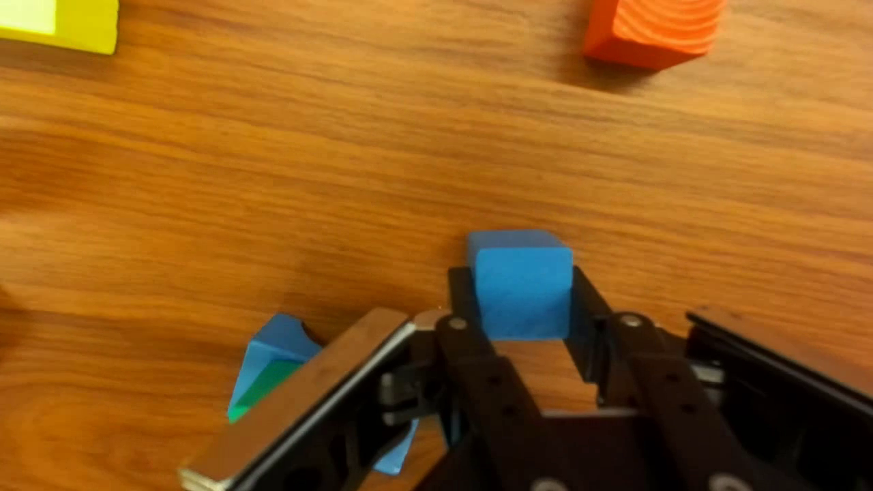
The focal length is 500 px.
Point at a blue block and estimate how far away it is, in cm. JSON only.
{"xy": [520, 260], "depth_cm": 15.6}
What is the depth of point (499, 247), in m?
0.156
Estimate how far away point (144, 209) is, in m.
0.185
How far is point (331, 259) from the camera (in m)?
0.186
